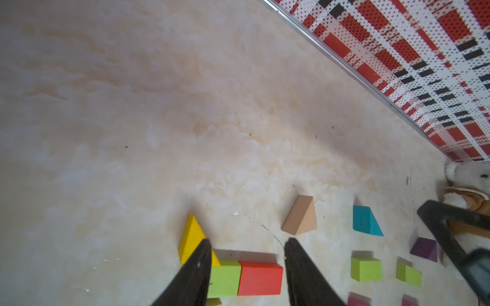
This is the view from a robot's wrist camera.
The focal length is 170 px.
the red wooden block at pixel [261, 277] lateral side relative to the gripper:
right
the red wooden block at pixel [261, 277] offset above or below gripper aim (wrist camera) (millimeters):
131 down
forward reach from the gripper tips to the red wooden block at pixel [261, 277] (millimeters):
57
